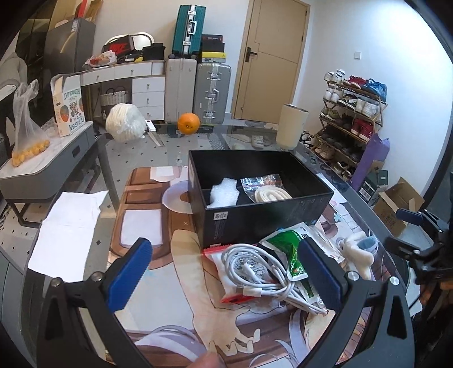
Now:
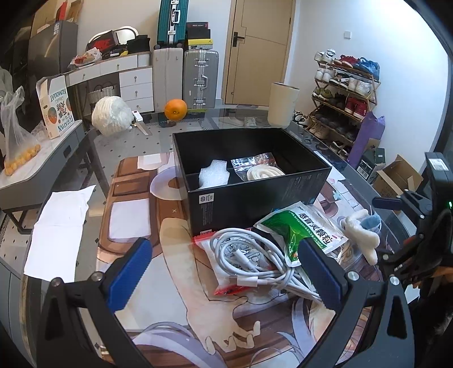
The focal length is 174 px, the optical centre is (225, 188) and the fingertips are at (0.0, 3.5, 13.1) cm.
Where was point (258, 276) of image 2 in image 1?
[262, 287]
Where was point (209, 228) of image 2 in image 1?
[218, 242]
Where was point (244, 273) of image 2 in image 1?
[250, 284]
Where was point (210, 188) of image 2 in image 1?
[225, 207]
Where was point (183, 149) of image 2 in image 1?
[198, 166]
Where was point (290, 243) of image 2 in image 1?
[291, 259]
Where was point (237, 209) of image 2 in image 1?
[245, 226]
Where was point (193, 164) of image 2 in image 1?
[205, 181]
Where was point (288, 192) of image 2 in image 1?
[293, 213]
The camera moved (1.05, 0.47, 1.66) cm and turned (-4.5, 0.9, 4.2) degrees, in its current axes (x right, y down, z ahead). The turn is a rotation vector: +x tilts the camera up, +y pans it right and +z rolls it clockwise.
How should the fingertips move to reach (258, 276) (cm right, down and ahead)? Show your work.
Same point in image 1: (262, 287)
Lens distortion: too large to triangulate
Estimated depth ≈ 12.6 cm
Right of the camera ≈ 2.6 cm
Down from the camera ≈ 7.1 cm
From the fingertips = (right, down, depth) − fingertips = (2.6, 7.1, 12.6) − (0.0, 3.5, 13.1) = (2.6, 3.6, -0.5) cm
Between the fingers? no
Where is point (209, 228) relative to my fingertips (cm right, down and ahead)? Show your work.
Same point in image 1: (218, 242)
Lens distortion: too large to triangulate
Estimated depth ≈ 17.7 cm
Right of the camera = (x − centre x) × depth / focal length = (209 − 225) × 17.7 / 174 = -1.6 cm
Down from the camera = (y − centre y) × depth / focal length = (228 − 188) × 17.7 / 174 = 4.1 cm
From the fingertips = (right, down, depth) − fingertips = (-1.6, 4.1, 17.7) − (0.0, 3.5, 13.1) = (-1.6, 0.6, 4.6) cm
Between the fingers? no
